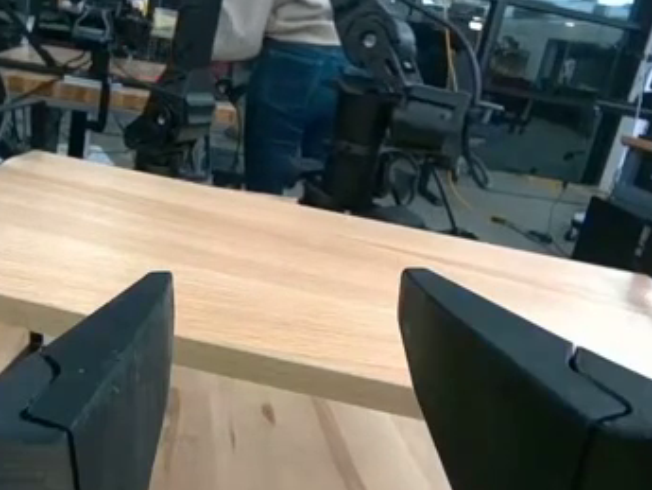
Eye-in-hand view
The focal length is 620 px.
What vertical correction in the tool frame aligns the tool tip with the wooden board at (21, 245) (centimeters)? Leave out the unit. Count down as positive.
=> 5.6
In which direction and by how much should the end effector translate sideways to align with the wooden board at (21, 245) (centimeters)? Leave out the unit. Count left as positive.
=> 10.6
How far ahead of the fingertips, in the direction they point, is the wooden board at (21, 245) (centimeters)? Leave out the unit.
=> 15.0
